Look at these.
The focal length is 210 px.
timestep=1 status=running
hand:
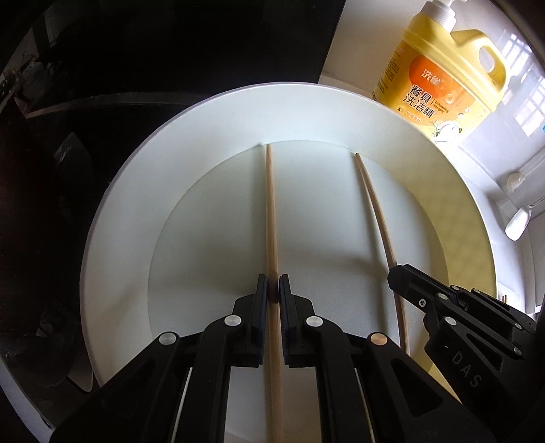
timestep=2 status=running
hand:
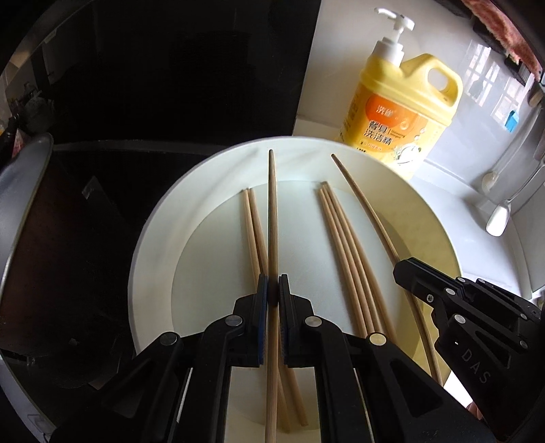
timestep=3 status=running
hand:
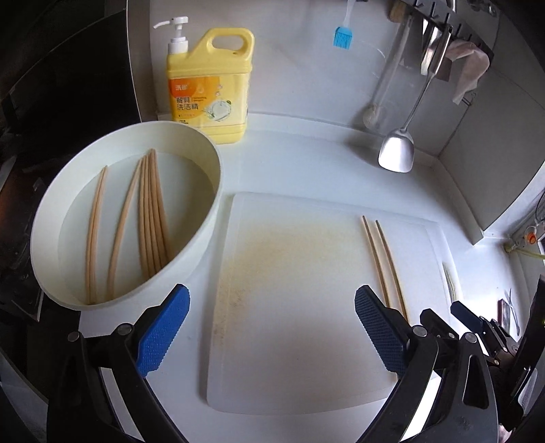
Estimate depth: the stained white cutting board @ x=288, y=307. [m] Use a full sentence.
Along the camera's viewing axis, the stained white cutting board @ x=288, y=307 is 0.207 meters out.
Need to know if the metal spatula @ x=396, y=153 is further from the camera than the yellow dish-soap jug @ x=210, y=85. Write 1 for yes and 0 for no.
1
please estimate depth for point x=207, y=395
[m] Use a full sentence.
Point x=207, y=395 has a depth from the camera of 0.147 meters.
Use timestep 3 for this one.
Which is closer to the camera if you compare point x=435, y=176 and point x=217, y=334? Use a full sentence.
Between point x=435, y=176 and point x=217, y=334, the one that comes first in depth is point x=217, y=334.
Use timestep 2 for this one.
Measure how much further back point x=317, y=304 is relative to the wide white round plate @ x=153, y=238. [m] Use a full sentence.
The offset in depth of point x=317, y=304 relative to the wide white round plate @ x=153, y=238 is 0.038 meters.
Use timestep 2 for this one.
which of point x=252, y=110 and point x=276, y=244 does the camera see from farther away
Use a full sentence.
Measured from the camera, the farther of point x=252, y=110 and point x=276, y=244 is point x=252, y=110.
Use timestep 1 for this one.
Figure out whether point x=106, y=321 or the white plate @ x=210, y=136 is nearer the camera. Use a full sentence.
The nearer to the camera, of the white plate @ x=210, y=136 and point x=106, y=321, is point x=106, y=321.
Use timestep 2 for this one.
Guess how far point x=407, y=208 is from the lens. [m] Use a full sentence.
The camera is separated from point x=407, y=208 by 0.202 meters.
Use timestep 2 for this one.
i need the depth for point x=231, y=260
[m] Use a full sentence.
The scene depth at point x=231, y=260 is 0.182 meters.
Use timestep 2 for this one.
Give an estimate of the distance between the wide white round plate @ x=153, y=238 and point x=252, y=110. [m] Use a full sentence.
The direct distance between the wide white round plate @ x=153, y=238 and point x=252, y=110 works out to 0.189 meters.
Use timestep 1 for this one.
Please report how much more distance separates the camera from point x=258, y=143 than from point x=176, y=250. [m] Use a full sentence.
Relative to the camera, point x=258, y=143 is deeper than point x=176, y=250 by 0.034 meters.
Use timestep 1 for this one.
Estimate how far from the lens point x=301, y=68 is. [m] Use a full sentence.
The range from the camera to point x=301, y=68 is 0.160 meters.
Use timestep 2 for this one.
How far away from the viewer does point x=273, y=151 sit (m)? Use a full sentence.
The estimated depth of point x=273, y=151 from the camera is 0.190 meters.
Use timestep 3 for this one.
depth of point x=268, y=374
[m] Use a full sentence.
Point x=268, y=374 has a depth from the camera of 0.166 meters.
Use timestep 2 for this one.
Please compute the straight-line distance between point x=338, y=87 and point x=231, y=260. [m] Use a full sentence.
The segment joining point x=338, y=87 and point x=231, y=260 has a length of 0.281 meters.
